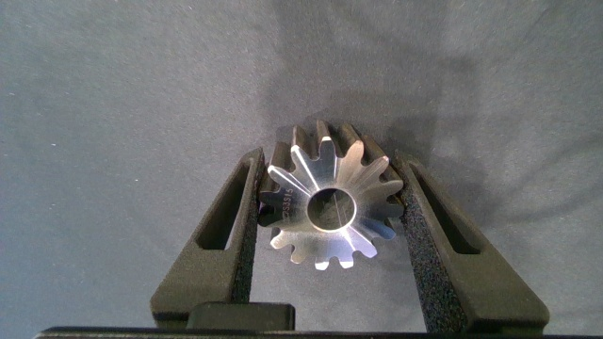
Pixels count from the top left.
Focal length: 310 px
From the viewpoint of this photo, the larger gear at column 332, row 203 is 4 inches away.
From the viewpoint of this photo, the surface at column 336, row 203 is 4 inches away.
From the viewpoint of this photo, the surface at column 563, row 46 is 4 inches away.
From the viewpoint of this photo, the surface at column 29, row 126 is 6 inches away.
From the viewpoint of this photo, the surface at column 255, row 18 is 4 inches away.
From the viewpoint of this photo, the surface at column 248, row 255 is 3 inches away.
